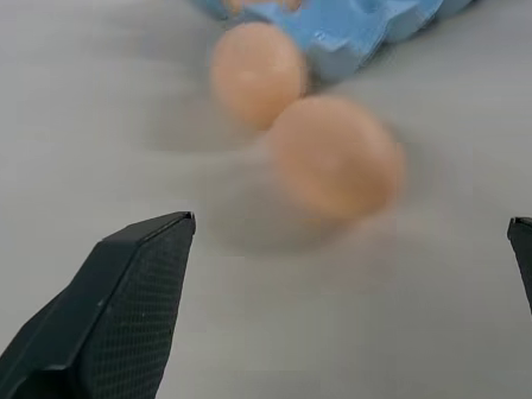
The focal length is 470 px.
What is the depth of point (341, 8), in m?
0.23
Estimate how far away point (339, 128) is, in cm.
15.1
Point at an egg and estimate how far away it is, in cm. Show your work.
Pixel: (337, 160)
Edges: (286, 110), (382, 207)
Apparent size = √((382 − 286)² + (207 − 110)²) = 136 px
Real size ≈ 4.6 cm
Depth = focal length × real size ÷ apparent size = 470 × 4.6 ÷ 136 = 15.9 cm
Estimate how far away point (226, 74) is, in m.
0.19
